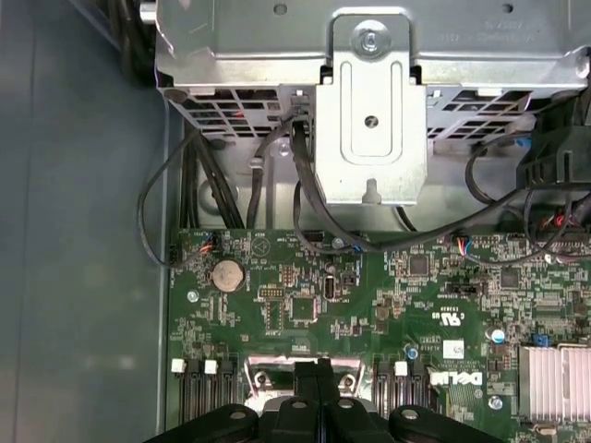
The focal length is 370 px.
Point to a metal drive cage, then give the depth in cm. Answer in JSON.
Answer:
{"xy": [368, 111], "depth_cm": 15.9}

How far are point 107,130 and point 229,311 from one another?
130 millimetres

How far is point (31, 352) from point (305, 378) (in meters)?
0.10

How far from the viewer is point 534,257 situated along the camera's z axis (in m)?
0.22

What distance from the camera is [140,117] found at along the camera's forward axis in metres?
0.20

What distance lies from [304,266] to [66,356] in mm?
138

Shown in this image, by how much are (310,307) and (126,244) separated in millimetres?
117

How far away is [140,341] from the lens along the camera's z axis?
0.680 feet

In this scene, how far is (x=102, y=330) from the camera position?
170 millimetres

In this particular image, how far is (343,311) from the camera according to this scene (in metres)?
0.24

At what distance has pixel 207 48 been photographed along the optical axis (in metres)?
0.16

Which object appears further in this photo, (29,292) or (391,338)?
(391,338)

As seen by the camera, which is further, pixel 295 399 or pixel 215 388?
pixel 215 388

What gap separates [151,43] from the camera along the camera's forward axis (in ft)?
0.55

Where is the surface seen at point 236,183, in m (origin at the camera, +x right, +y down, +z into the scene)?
(-0.040, -0.030, 0.261)

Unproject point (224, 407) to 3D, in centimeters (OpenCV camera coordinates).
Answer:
(-1.9, 5.1, 10.3)

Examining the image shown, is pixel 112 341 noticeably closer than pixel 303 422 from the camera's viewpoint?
No

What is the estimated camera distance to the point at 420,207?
9.85 inches
